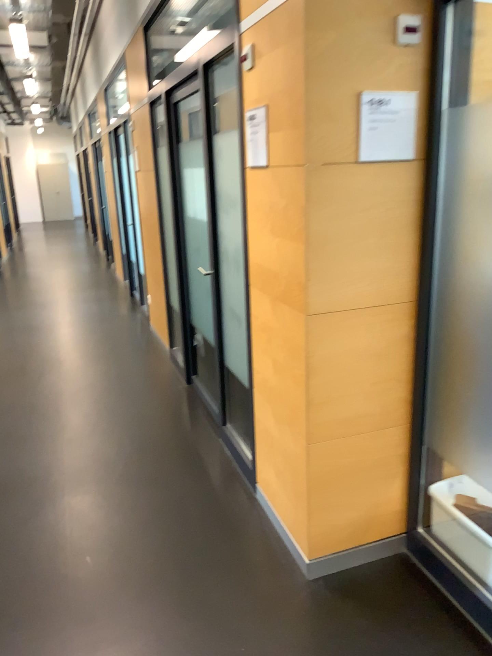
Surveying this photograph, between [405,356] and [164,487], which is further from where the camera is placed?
[164,487]

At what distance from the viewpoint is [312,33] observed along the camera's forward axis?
1.65 m

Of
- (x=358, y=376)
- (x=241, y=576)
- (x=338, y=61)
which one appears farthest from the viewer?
(x=241, y=576)

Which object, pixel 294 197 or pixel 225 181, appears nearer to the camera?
pixel 294 197

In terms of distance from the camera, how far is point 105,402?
12.5 ft

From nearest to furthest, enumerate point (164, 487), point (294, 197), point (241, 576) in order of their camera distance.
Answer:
point (294, 197) < point (241, 576) < point (164, 487)

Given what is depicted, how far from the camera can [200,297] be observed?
3697 mm

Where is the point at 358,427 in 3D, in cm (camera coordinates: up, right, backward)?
(-40, 43, -205)

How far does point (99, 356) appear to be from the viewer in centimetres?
469

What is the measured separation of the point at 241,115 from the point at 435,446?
1587mm

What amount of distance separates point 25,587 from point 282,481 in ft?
3.61

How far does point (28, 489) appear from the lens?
279 centimetres

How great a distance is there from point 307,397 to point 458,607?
0.91 m

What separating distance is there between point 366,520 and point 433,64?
1689 millimetres

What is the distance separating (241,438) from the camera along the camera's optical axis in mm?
3111

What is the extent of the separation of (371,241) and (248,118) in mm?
777

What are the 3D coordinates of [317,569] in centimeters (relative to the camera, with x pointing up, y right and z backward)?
(-99, 29, -217)

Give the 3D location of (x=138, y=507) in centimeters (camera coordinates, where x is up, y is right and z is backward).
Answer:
(-90, -51, -262)

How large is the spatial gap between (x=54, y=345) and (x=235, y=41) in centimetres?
342

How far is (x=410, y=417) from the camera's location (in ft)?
6.96

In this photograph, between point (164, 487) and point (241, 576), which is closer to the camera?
point (241, 576)

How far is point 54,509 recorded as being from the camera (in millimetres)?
2617

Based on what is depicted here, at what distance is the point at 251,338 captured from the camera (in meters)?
2.54
